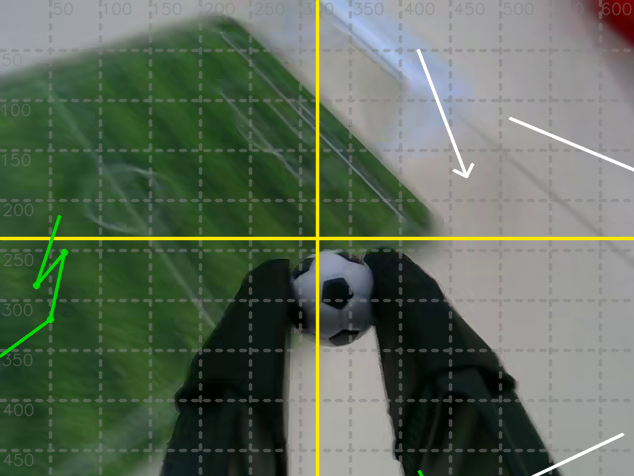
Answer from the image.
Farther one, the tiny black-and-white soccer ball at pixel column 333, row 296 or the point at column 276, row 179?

the point at column 276, row 179

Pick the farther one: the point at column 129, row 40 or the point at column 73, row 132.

the point at column 129, row 40

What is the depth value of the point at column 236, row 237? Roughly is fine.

176 millimetres

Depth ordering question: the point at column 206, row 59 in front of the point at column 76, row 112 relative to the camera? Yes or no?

no

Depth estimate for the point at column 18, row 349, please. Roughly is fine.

143 millimetres

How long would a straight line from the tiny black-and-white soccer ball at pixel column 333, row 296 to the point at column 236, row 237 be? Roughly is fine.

101 millimetres

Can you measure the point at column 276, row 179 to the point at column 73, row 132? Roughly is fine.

105 millimetres

